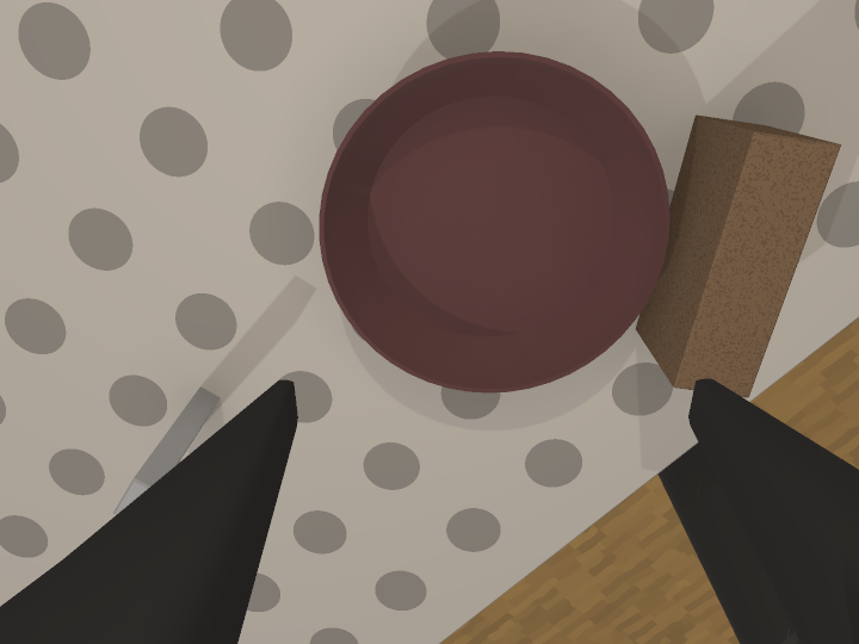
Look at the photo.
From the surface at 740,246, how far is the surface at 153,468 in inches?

approx. 9.6 inches

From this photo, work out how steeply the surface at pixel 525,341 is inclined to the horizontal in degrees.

approx. 53 degrees

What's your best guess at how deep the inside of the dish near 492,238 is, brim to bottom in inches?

approx. 0.9 inches

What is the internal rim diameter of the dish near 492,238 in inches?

approx. 5.5 inches

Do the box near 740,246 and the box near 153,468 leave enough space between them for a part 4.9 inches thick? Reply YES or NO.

YES

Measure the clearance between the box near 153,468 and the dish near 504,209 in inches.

approx. 3.5 inches

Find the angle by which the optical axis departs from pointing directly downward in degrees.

approx. 22 degrees

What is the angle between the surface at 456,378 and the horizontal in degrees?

approx. 64 degrees

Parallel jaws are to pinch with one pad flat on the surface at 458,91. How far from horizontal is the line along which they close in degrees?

approx. 37 degrees

